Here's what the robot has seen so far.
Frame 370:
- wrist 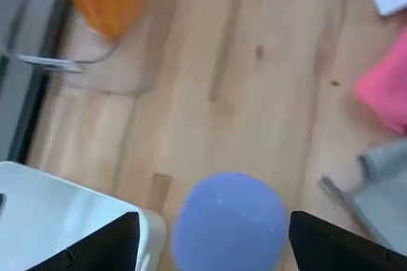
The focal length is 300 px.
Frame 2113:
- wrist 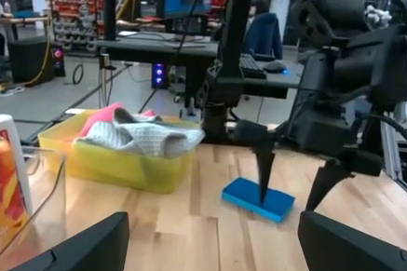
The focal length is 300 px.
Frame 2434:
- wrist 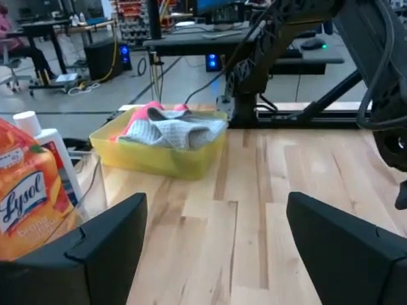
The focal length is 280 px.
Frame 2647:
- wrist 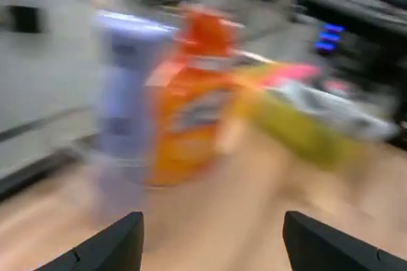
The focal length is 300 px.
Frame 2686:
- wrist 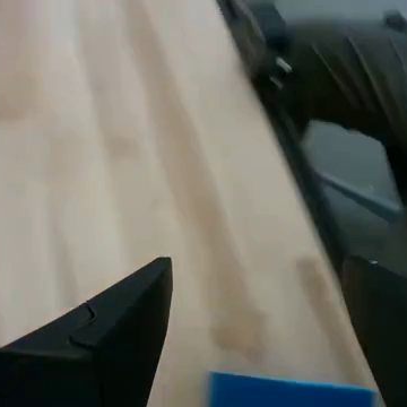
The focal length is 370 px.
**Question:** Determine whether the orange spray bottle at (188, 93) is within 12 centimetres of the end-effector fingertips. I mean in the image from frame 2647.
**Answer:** no

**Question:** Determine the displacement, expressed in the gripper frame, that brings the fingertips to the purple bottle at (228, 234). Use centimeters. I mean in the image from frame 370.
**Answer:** 1 centimetre to the right, then 2 centimetres down, then 2 centimetres forward

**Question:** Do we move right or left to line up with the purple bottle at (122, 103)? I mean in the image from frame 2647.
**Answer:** left

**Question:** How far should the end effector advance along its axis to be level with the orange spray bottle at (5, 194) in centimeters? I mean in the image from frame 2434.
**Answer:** 17 centimetres

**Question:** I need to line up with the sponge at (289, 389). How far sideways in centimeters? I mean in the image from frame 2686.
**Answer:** 3 centimetres to the right

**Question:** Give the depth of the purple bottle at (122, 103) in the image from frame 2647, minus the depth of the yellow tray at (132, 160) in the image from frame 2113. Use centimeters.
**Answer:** -26 centimetres

